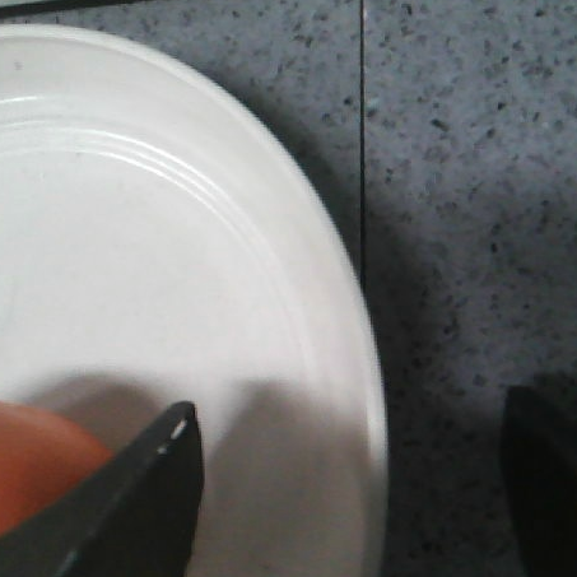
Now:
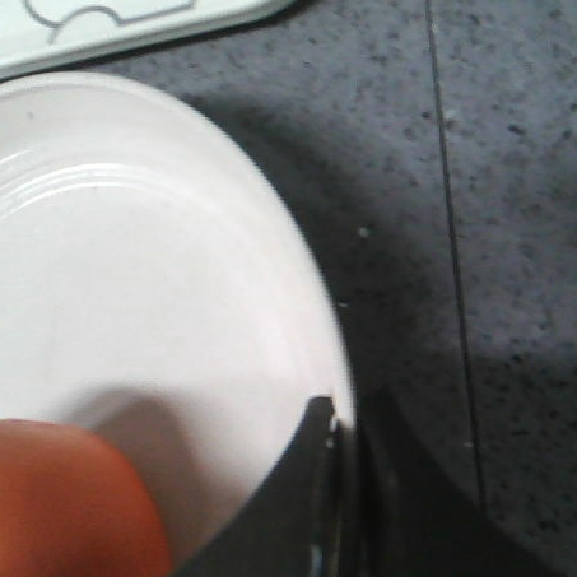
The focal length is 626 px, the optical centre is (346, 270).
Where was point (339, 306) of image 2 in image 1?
hidden
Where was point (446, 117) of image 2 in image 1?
[368, 106]
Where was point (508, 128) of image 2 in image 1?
[432, 122]
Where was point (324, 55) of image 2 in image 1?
[249, 30]
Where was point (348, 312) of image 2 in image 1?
hidden
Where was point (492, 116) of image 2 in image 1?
[416, 108]
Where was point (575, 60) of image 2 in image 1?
[505, 59]
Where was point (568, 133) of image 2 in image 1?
[492, 131]
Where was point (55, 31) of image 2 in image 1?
out of view
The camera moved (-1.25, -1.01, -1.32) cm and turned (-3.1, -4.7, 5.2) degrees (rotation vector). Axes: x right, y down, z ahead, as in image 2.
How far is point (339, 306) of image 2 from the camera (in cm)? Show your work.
Same point in image 1: hidden, so can't triangulate
Depth ≈ 16.7 cm
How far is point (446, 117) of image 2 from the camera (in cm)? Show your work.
Same point in image 1: (368, 106)
Lens distortion: small
Without the rotation = (368, 106) rotated by (3.1, 4.7, -5.2) degrees = (403, 65)
Shift in y = 65 - 117 = -52 px
Pixels from centre = 65 - 270 = -205 px
Depth = (focal length · move down - pixels from centre · move ahead) / shift = (626 · (-1.01) - (-205) · (-1.32)) / (-52) = (-632.26 - 270.6) / (-52) = -902.86 / (-52) = 17.4 cm
